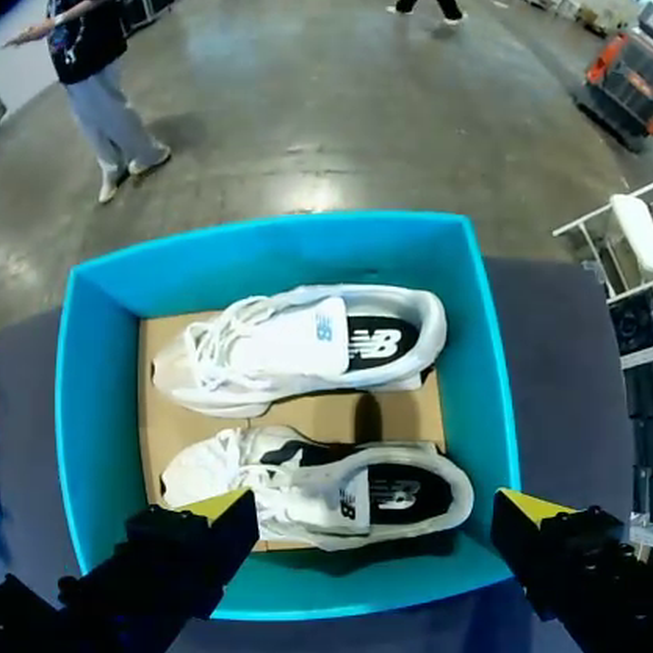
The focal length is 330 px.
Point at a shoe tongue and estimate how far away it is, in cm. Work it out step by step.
Pixel: (304, 340)
Endpoints: (288, 310), (288, 373)
Apparent span = 373 - 310 = 63 px
Actual span ≈ 5.0 cm
Distance = focal length × actual span / apparent span = 330 × 5.0 / 63 = 26.2 cm
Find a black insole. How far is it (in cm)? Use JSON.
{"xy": [381, 340], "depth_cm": 31.0}
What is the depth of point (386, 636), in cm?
30.8
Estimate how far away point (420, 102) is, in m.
1.493
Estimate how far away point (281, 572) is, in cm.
25.3
